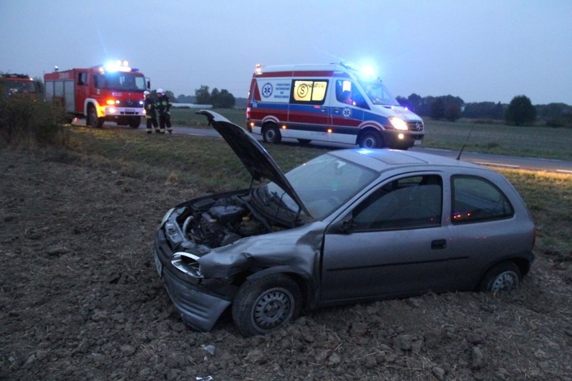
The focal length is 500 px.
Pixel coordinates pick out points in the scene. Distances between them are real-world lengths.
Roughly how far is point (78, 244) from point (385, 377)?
3926 millimetres

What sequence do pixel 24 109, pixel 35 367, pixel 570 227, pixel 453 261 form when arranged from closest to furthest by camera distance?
pixel 35 367, pixel 453 261, pixel 570 227, pixel 24 109

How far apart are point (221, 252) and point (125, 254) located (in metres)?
2.11

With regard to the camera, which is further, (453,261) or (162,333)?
(453,261)

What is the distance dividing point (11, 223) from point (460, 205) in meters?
5.46

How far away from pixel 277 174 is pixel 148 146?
1125cm

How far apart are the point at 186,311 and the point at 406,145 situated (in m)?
11.1

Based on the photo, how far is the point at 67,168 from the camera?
10773 millimetres

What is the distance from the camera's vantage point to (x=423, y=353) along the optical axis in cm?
373

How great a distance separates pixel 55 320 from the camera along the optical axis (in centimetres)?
390

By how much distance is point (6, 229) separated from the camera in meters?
6.09

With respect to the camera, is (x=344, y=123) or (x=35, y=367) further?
(x=344, y=123)

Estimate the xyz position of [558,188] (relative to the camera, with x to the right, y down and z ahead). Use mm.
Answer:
(5259, -32, 9570)

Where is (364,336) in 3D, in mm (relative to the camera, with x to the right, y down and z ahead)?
(636, 1178, 3996)

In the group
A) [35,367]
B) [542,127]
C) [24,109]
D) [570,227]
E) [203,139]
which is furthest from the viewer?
[542,127]

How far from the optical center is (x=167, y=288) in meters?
4.14

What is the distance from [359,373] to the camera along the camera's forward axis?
341 cm

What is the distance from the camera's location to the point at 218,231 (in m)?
4.46

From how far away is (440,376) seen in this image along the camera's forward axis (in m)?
3.44

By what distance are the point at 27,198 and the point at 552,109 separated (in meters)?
81.2

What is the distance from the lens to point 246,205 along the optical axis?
4.81 metres

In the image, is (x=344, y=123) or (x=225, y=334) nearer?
(x=225, y=334)

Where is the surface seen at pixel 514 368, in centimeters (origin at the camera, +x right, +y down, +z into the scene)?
(167, 130, 362)
